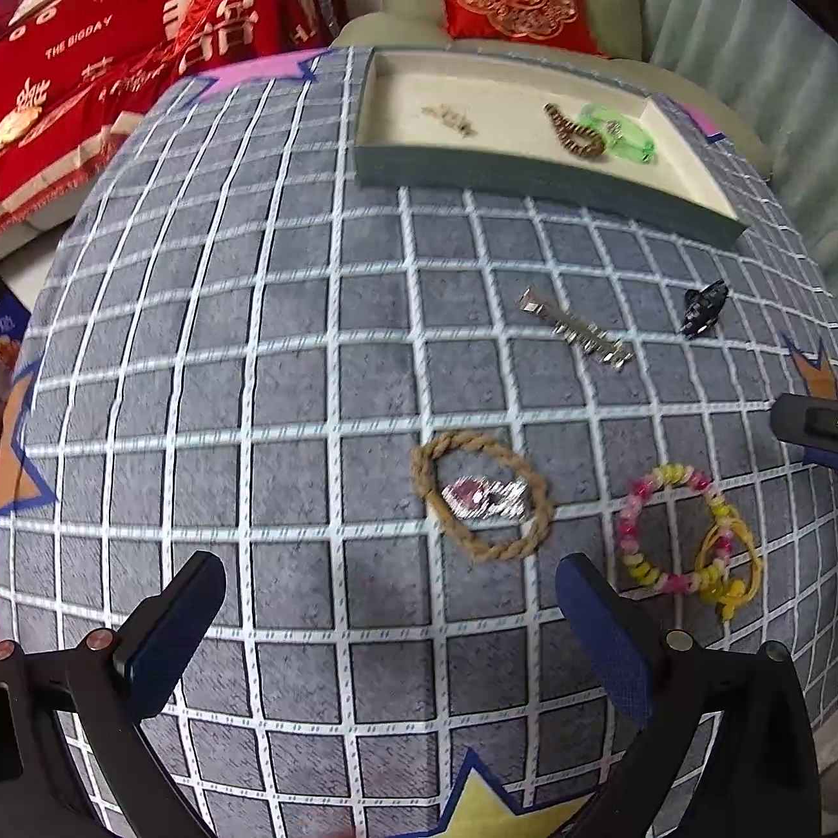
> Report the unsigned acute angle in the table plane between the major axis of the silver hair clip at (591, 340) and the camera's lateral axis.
28 deg
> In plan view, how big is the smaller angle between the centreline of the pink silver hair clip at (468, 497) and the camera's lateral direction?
1 deg
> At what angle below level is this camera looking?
71 deg
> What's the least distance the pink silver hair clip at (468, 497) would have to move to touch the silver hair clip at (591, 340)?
3 in
